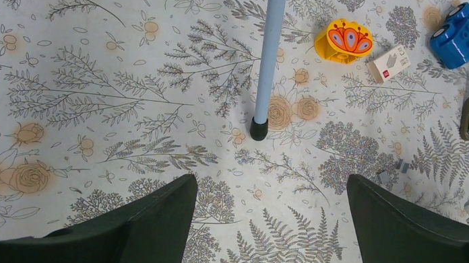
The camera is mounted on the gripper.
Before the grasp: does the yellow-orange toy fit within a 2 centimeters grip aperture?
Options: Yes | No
No
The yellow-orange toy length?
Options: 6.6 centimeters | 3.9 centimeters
6.6 centimeters
